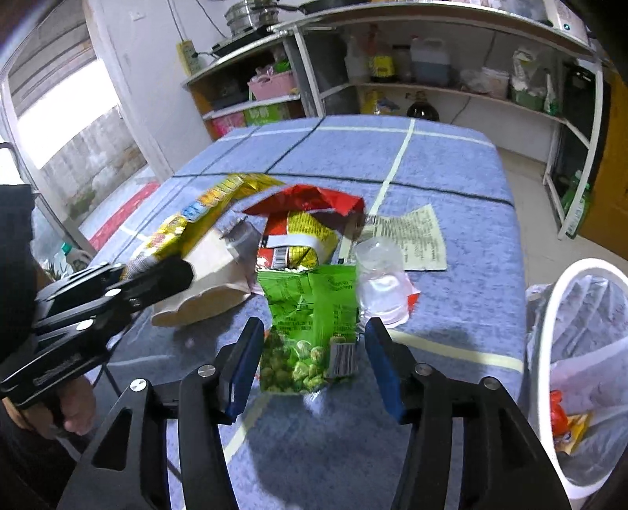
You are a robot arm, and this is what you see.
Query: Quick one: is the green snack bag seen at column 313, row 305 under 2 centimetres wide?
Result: Nope
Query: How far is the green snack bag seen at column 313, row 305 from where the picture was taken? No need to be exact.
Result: Roughly 12 centimetres from the viewpoint.
